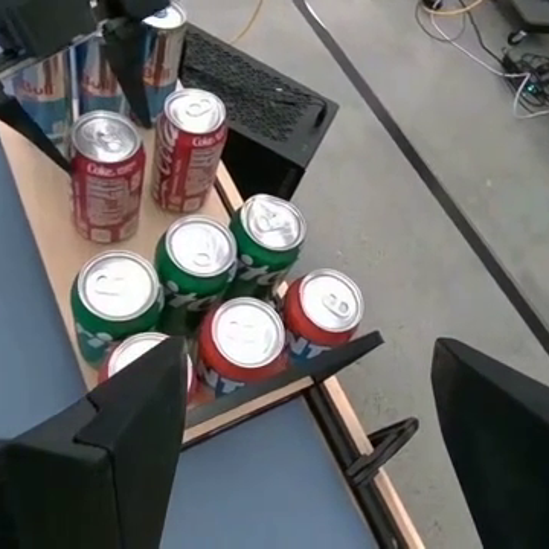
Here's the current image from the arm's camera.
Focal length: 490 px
(1) Which side of the photo is the red Coca-Cola can at pixel (x=191, y=127) not on, right or left?
Solution: Right
(2) If tape were laid horizontally from the left edge of the picture, which would it reach using less tape, the Coke can at pixel (x=241, y=357) or the green can at pixel (x=116, y=290)?
Solution: The green can
(3) To pass between the Coke can at pixel (x=241, y=357) and the green can at pixel (x=116, y=290) without going around either, which side of the Coke can at pixel (x=241, y=357) should the fingers skim past, right or left?
Solution: Left
(4) With sorted(objs, key=lambda o: -o.x), would the red Coca-Cola can at pixel (x=191, y=127) appear before or after a detection at the image's centre column?
Solution: After
